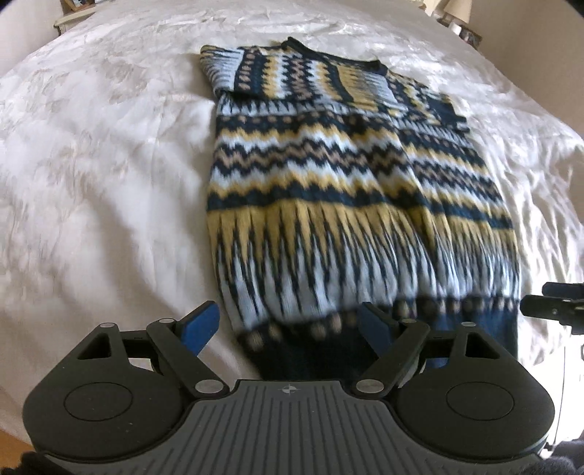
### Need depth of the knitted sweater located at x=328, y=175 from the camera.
227 mm.

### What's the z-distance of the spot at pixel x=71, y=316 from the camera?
140 mm.

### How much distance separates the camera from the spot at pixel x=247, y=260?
186 mm.

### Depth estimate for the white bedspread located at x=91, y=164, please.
202 mm.

